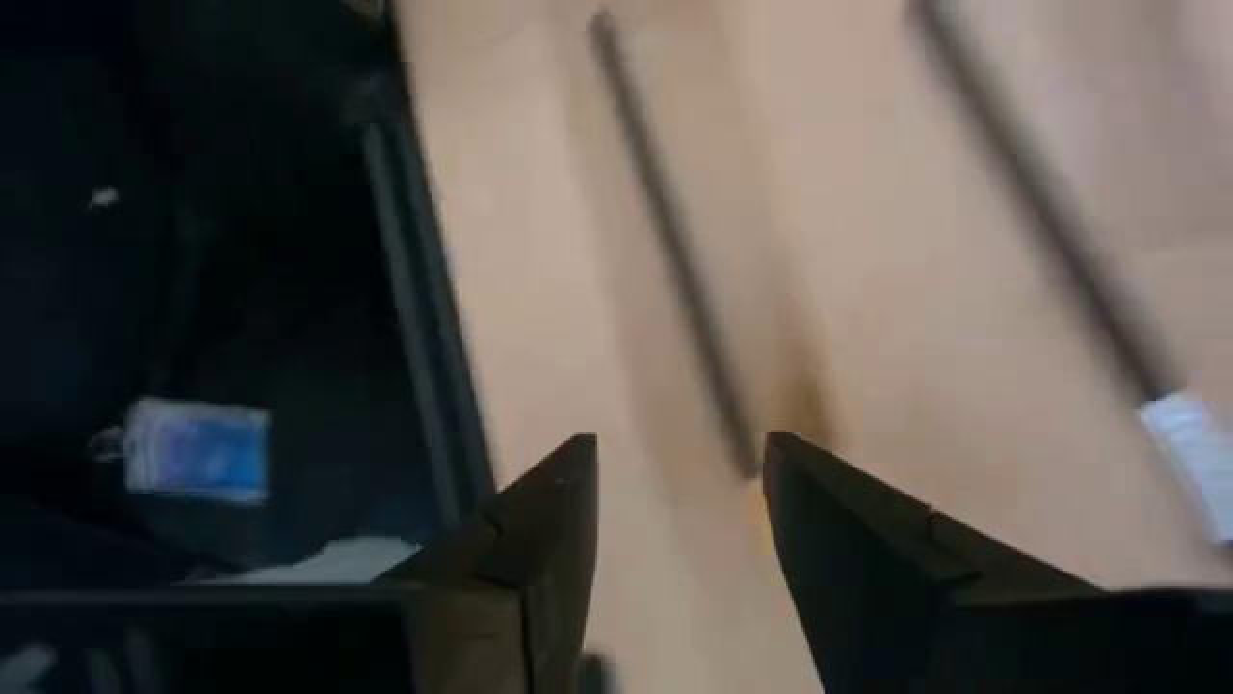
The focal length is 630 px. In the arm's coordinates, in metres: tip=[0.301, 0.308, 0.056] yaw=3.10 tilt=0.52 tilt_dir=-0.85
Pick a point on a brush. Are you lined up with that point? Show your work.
Brush: at (671, 251)
Where the gripper would land: (738, 425)
Offset right in the picture ~ -0.018 m
Offset up in the picture ~ 0.045 m
Picture right, in the arm's axes = (cos(yaw), sin(yaw)) = (cos(3.10), sin(3.10)) = (-0.999, 0.042)
Picture up, in the arm's axes = (-sin(yaw), cos(yaw)) = (-0.042, -0.999)
Move = offset right * picture right + offset up * picture up = -0.018 * (-0.999, 0.042) + 0.045 * (-0.042, -0.999) = (0.016, -0.046) m
Target = tip + move = (0.301, 0.308) + (0.016, -0.046) = (0.317, 0.262) m
Length of the move = sqrt(0.016**2 + (-0.046)**2) = 0.049 m
Lined up (within 0.02 m)? 0.049 >= 0.02, so no
